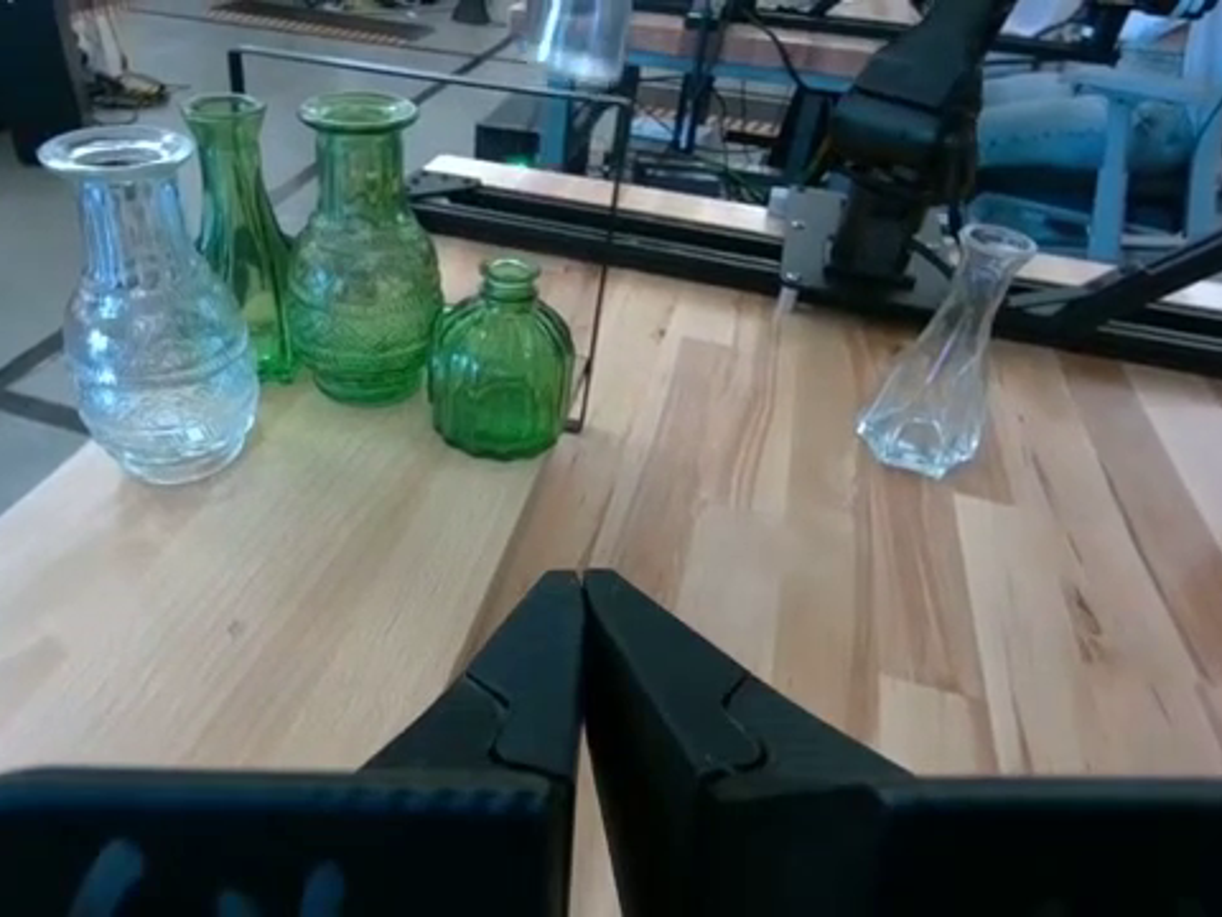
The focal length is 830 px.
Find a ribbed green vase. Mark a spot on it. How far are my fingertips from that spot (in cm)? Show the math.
Where the fingertips would meet: at (588, 611), depth ≈ 11.0 cm
Ribbed green vase: at (502, 345), depth ≈ 36.0 cm
Ahead = object depth − fingertip depth = 36.0 − 11.0 = 25.0 cm
Right of the fingertips ≈ -1.4 cm
Down from the fingertips ≈ -7.2 cm
Straight-line distance = √(ahead² + right² + down²) = √(25.0² + (-1.4)² + (-7.2)²) = 26.1 cm
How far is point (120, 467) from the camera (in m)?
0.357
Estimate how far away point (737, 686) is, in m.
0.072
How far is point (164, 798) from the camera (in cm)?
3.4
